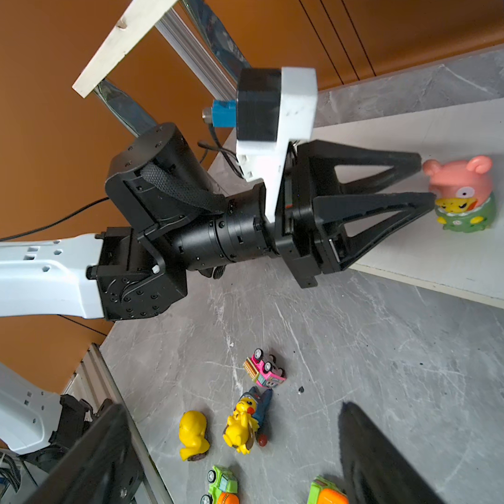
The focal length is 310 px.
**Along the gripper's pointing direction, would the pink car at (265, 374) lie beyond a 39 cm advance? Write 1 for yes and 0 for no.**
0

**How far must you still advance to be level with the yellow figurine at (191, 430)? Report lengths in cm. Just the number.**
20.0

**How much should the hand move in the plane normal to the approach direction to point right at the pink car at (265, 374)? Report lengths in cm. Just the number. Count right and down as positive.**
[4.4, 22.1]

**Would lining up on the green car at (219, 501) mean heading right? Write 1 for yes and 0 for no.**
0

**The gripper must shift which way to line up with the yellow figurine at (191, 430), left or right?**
left

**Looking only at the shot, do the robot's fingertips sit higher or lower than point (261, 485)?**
higher

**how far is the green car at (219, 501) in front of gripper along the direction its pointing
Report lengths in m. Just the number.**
0.121

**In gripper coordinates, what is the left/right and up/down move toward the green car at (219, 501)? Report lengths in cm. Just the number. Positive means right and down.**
[-1.1, 30.2]

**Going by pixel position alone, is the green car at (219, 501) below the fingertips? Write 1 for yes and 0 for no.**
1

